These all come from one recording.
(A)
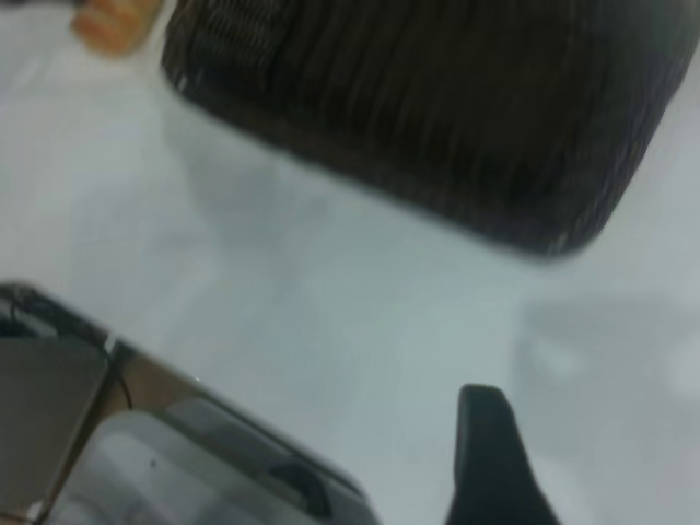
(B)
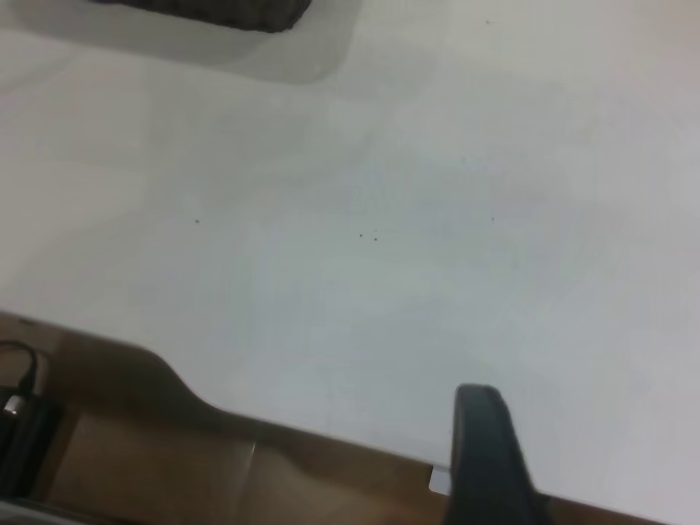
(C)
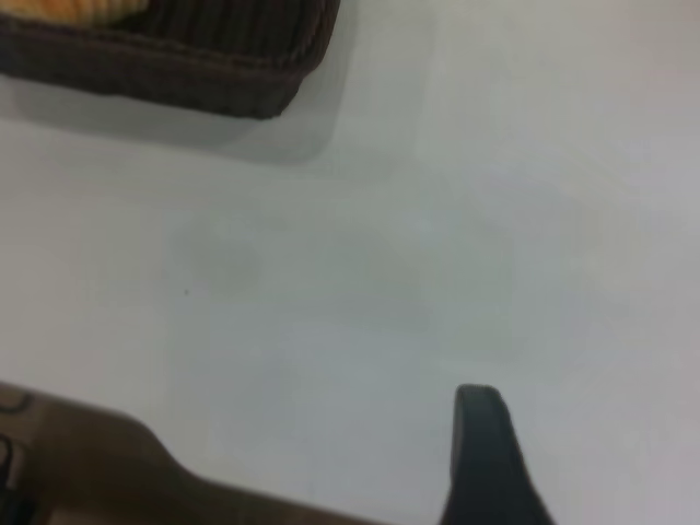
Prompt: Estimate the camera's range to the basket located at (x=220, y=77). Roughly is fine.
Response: 17 inches

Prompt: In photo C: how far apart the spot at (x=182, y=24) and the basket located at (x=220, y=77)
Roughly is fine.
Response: 6 inches

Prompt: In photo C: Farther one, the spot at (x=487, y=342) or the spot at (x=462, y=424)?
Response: the spot at (x=487, y=342)

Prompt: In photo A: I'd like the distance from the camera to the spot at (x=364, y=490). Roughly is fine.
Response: 19 inches

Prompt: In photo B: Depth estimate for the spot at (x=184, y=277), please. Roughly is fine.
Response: 17 inches

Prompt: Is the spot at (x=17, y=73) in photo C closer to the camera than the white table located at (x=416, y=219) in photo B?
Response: nope

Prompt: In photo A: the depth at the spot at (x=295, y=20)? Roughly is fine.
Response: 21 inches

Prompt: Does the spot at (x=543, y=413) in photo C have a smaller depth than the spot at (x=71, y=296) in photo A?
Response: yep

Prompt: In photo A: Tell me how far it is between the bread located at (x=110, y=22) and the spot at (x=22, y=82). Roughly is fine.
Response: 4 inches

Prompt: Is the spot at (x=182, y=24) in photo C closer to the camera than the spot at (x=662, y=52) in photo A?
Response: nope

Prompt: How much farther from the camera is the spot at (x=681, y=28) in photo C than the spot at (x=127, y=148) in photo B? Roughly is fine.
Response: 5 inches

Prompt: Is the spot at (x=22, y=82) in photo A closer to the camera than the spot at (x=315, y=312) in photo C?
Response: nope

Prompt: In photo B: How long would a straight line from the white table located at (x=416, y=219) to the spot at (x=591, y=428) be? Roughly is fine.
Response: 7 inches

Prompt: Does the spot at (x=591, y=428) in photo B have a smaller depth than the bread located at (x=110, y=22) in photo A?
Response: yep

